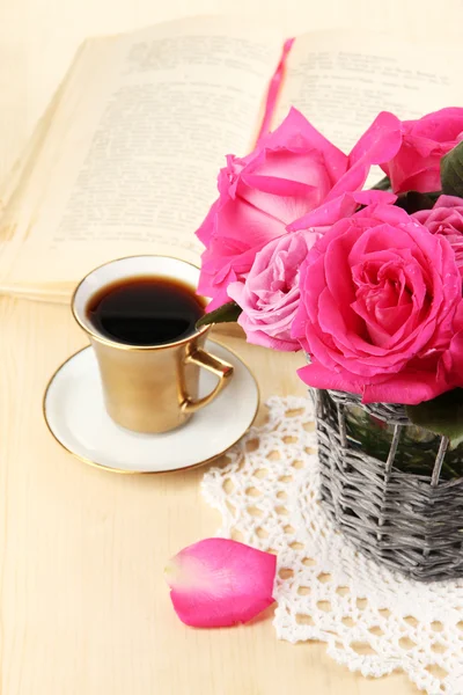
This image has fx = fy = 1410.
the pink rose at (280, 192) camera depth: 603 mm
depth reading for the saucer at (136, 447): 739 mm
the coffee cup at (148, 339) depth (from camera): 725 mm
